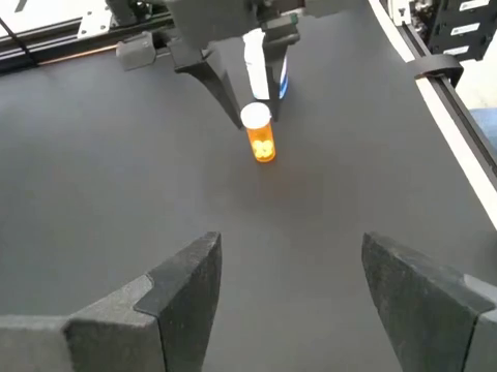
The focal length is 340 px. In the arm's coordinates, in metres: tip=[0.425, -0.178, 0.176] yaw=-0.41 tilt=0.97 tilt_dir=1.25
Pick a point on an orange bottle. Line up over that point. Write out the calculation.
Orange bottle: pixel (255, 114)
Spot straight below the gripper: (303, 348)
Error right in the picture ≈ -0.027 m
Error up in the picture ≈ 0.181 m
Picture right, in the arm's axes = (cos(yaw), sin(yaw)) = (cos(-0.41), sin(-0.41)) = (0.917, -0.399)
Picture up, in the arm's axes = (-sin(yaw), cos(yaw)) = (0.399, 0.917)
Move = error right · picture right + error up · picture up = -0.027 · (0.917, -0.399) + 0.181 · (0.399, 0.917) = (0.047, 0.177) m
Goal = tip + move = (0.425, -0.178) + (0.047, 0.177) = (0.472, -0.001) m
Length of the move = √(0.047² + 0.177²) = 0.183 m
Lined up before moving (within 0.02 m)? 0.183 ≥ 0.02, so no
